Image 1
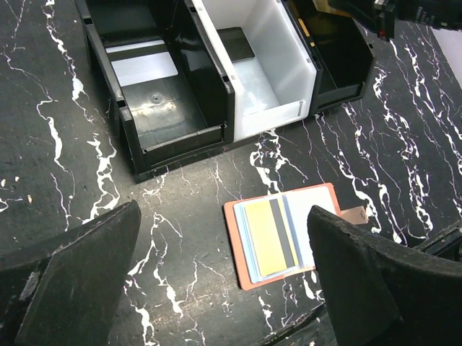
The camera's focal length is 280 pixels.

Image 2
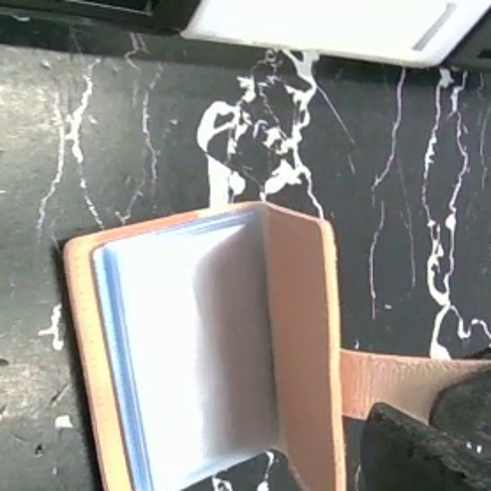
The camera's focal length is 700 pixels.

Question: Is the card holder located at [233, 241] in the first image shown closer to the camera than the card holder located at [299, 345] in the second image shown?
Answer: No

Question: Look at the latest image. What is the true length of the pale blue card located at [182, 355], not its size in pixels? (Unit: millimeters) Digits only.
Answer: 97

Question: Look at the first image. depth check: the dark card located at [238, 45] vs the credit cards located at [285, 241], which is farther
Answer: dark card

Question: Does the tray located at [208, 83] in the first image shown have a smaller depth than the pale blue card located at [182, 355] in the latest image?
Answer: No

